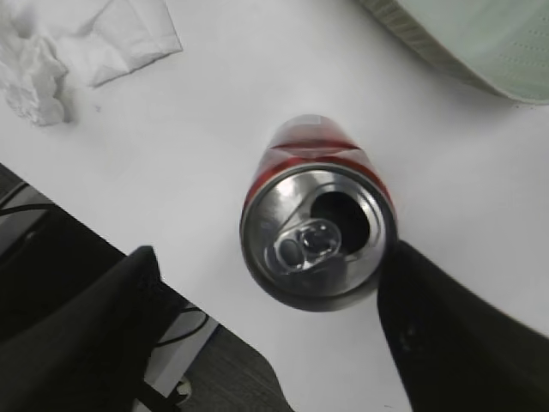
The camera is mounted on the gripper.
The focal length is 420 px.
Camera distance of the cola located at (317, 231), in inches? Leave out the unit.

5.3

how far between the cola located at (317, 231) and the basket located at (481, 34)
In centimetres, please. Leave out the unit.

18.6

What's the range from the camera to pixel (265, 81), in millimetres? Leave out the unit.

266

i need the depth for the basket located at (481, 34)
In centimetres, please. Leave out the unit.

24.7

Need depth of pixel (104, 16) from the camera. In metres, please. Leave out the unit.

0.256

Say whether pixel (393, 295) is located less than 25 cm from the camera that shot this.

yes

